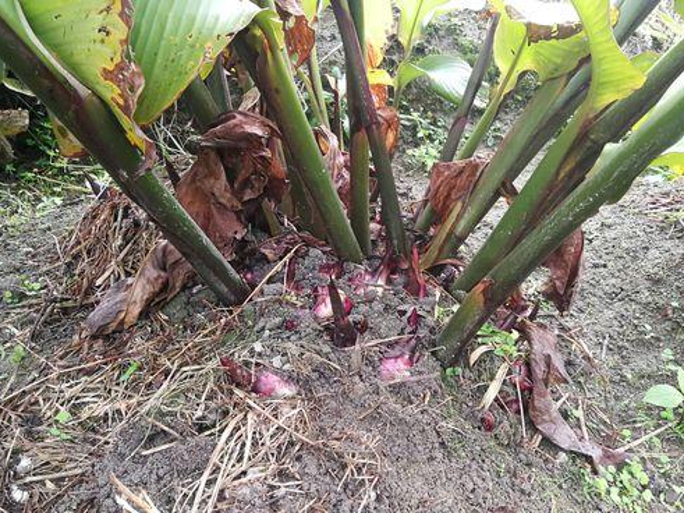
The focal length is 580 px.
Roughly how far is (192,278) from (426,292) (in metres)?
0.43

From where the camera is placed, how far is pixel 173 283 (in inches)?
40.7

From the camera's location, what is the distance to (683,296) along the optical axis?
127 cm

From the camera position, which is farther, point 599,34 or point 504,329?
point 504,329

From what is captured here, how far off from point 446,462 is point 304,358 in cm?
26

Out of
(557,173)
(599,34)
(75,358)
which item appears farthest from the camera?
(75,358)

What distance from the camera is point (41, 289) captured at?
3.91ft

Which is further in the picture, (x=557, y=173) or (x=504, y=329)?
(x=504, y=329)

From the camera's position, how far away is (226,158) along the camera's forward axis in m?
0.97

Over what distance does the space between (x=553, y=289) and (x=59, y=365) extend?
849 millimetres

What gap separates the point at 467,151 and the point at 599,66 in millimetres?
568

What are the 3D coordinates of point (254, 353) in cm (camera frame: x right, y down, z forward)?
(-13, 15, 90)

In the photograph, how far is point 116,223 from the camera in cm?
120

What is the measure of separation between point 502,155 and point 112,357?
0.74 metres

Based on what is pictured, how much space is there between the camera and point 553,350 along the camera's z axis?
1.00 metres

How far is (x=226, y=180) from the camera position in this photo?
98 cm

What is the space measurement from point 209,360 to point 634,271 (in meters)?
1.02

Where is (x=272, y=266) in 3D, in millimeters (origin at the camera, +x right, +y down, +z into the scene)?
(-126, 19, 1066)

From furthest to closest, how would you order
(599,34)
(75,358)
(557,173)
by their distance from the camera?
1. (75,358)
2. (557,173)
3. (599,34)

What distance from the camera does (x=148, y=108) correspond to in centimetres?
66

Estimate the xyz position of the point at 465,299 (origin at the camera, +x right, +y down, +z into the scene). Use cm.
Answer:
(20, 7, 90)

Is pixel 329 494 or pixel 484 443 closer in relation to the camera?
pixel 329 494

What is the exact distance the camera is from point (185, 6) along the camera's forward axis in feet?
2.09
